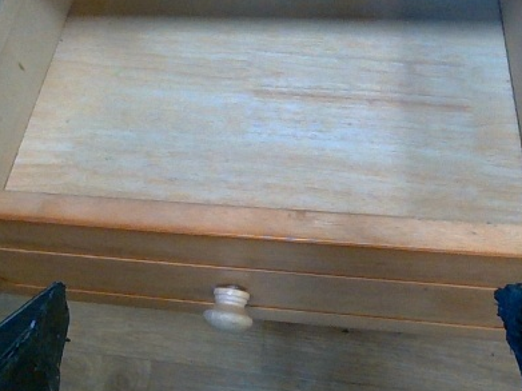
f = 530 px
The side of the gripper that the drawer near [207, 231] is on is the left.
Distance from the claw tips to the knob near [230, 308] is estimated at 161 millimeters.
